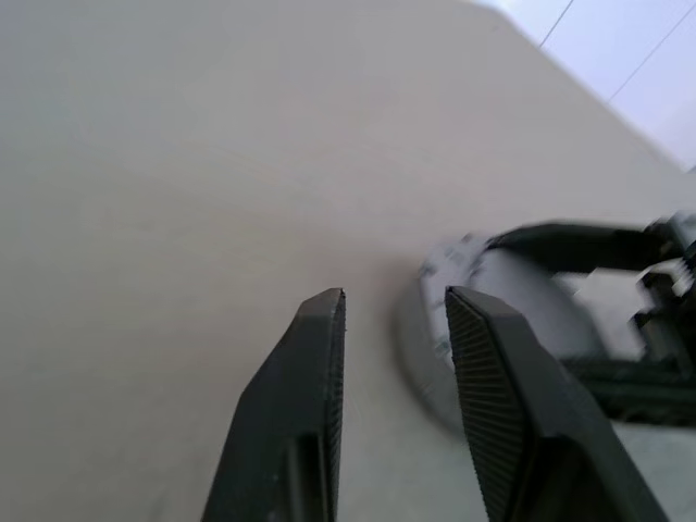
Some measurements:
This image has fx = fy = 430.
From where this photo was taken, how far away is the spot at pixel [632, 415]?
roughly 14.1 cm
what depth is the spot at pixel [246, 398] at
roughly 6.9 cm
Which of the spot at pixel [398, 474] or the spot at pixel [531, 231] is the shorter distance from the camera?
the spot at pixel [398, 474]
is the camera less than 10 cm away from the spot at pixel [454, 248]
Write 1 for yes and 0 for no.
0
